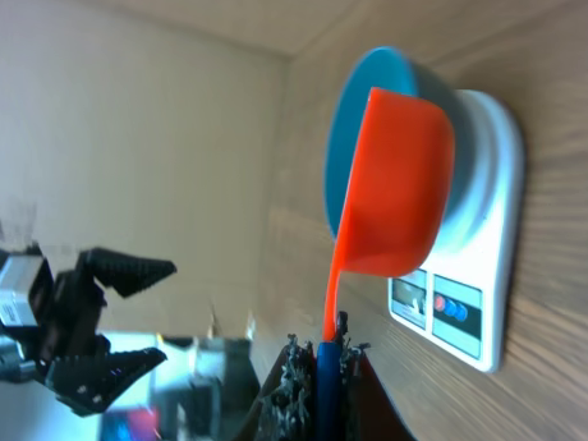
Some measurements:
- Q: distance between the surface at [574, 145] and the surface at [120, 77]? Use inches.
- About 37.9 inches.
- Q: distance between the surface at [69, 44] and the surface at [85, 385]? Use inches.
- About 33.1 inches.
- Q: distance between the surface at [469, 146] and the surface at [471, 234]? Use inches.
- About 2.7 inches.
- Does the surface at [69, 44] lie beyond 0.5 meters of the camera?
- Yes.
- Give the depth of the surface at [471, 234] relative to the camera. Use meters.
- About 0.304 meters.
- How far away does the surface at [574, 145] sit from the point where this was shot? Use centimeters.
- About 25.5 centimeters.
